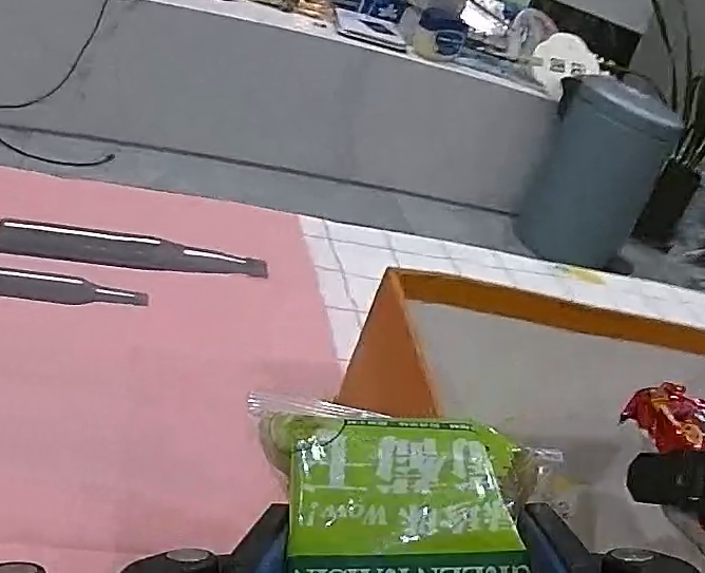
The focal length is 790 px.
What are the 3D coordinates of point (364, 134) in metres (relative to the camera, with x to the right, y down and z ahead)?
(0.023, -0.315, 1.617)

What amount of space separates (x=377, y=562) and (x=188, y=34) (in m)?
1.44

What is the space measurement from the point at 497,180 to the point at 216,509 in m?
1.49

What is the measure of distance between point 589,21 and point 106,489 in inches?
72.18

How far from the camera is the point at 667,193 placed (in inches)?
73.88

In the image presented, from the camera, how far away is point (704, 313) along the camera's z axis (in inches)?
26.20

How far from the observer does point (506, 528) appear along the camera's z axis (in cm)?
12.4

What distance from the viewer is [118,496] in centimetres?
32.1

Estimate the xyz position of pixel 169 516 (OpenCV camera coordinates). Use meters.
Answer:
(-0.079, 0.097, 0.320)

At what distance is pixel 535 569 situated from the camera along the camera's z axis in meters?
0.12

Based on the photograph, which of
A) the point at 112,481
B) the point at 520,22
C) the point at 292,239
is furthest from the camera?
the point at 520,22

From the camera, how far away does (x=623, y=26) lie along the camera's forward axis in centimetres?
186.5

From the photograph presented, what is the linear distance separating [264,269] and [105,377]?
152mm

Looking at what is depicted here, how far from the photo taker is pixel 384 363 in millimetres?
296

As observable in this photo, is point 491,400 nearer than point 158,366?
Yes

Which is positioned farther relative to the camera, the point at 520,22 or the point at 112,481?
the point at 520,22

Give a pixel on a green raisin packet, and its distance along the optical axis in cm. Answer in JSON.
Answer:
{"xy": [405, 529], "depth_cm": 12.5}

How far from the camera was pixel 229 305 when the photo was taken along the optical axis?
462 mm
